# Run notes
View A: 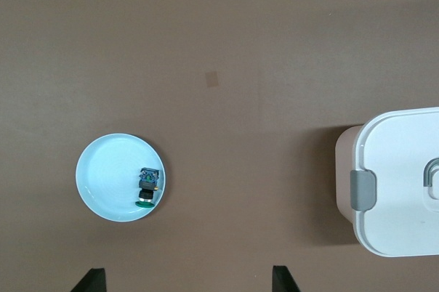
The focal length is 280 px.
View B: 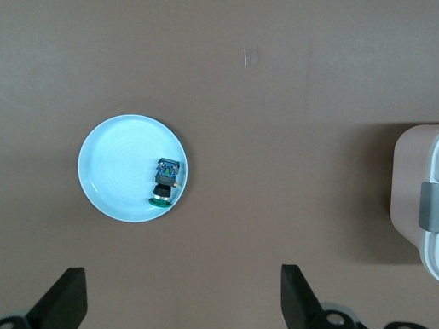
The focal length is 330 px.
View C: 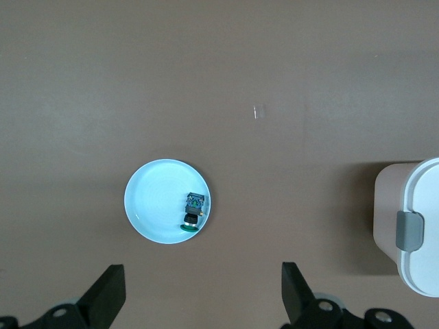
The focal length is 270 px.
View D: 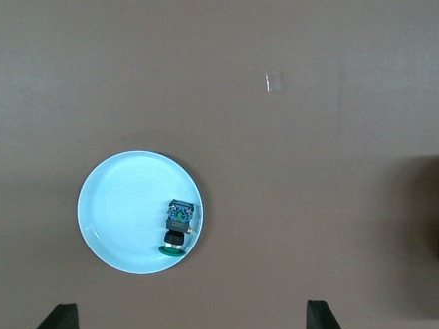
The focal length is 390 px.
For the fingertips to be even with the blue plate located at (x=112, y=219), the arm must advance 0.415 m.
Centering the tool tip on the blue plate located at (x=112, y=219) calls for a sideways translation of 0.153 m left.
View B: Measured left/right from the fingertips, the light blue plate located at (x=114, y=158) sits 0.149 m left.
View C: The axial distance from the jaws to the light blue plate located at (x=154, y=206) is 0.417 m.
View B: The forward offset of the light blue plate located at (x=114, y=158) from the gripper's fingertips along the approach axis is 0.408 m.
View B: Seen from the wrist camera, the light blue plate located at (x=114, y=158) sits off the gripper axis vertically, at 0.006 m up.
